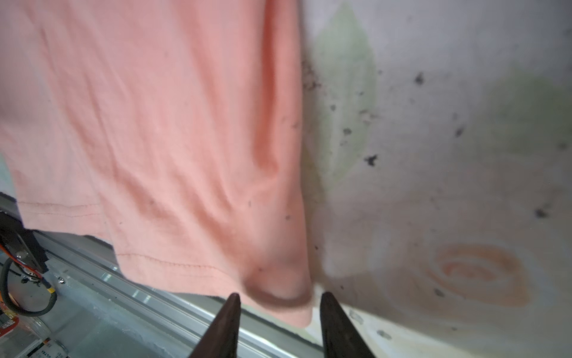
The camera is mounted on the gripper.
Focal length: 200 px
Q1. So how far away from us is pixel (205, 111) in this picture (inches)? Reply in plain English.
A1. It's about 2.9 inches away.

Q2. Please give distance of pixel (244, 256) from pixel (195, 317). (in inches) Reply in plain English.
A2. Looks like 4.7 inches.

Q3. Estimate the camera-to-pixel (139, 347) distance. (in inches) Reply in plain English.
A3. It's roughly 10.2 inches from the lens.

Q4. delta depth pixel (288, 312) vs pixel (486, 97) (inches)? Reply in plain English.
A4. Roughly 2.0 inches farther from the camera.

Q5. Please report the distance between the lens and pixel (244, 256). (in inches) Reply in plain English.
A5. 3.9 inches or so.

